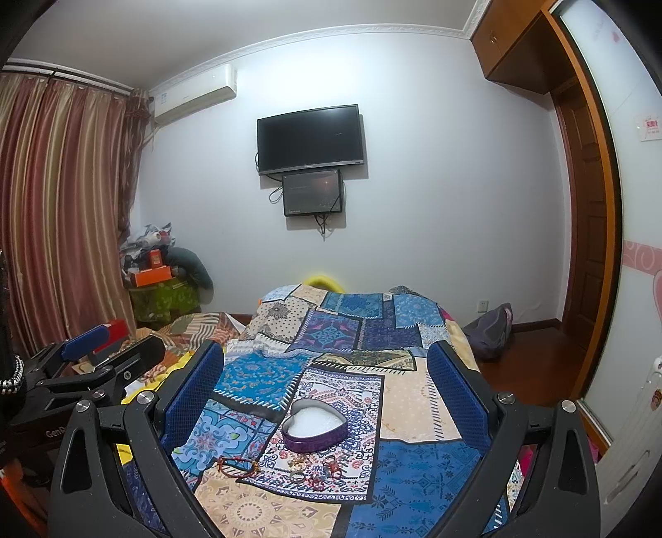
> What depth would a depth sensor at the camera report for point column 244, row 152?
approximately 171 cm
> Is point column 168, row 155 nearer the camera than point column 485, row 226, or is it the reverse?
point column 485, row 226
> How far does point column 360, row 241 sit from point column 245, row 183?
approximately 94 cm
